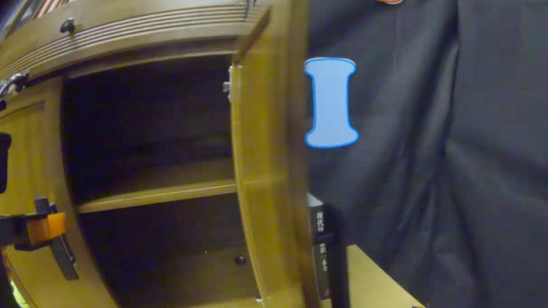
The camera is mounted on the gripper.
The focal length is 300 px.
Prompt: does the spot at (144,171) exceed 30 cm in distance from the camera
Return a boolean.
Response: True

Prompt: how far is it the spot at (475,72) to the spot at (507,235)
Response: 66.5 cm

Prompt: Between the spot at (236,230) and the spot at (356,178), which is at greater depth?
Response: My answer is the spot at (356,178).

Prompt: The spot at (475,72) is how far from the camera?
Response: Around 81.8 cm.

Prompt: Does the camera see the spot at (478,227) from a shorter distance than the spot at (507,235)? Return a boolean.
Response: False

